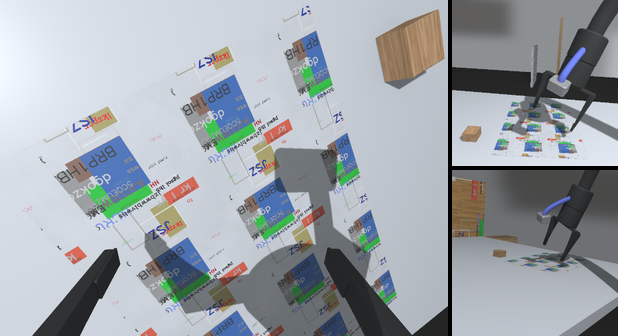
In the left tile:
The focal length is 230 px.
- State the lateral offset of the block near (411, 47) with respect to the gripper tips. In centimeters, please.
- 13.0 cm right.
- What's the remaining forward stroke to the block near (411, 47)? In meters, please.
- 0.085 m.
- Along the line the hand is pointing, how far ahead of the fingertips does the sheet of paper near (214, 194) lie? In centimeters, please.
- 4.6 cm.
